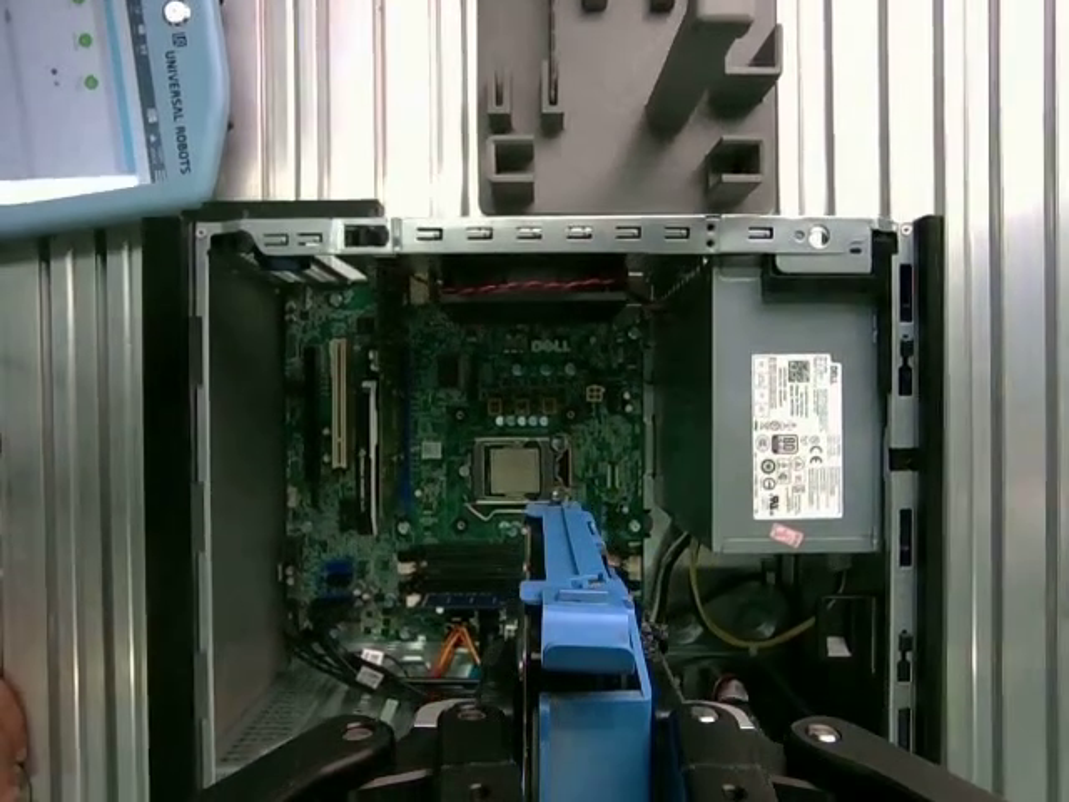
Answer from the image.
Relative to the camera, what is the 3D location of the white sticker? Give three values in mm along the axes x right, y down, z forward.
Answer: [121, 5, 308]
What is the position of the bracket expressed in the camera frame? Axes: x right, y down, z forward. Answer in mm.
Answer: [8, 42, 131]
